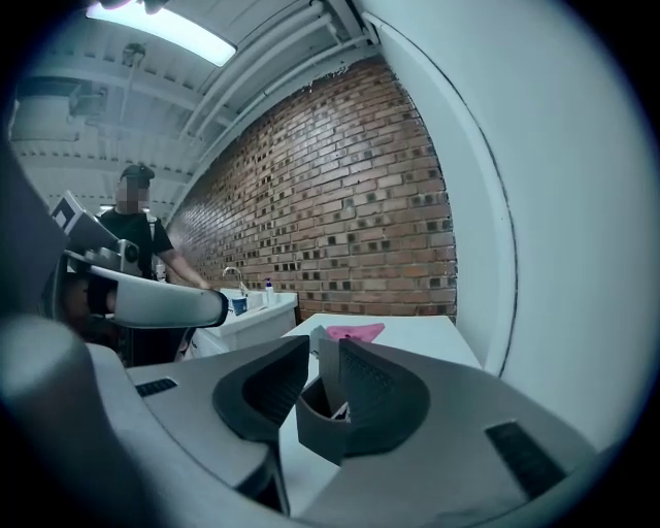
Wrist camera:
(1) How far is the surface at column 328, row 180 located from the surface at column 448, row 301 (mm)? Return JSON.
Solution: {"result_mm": 851}
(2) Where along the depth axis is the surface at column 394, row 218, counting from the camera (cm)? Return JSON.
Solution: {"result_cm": 67.0}
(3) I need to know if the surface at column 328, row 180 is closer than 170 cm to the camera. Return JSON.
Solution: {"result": true}
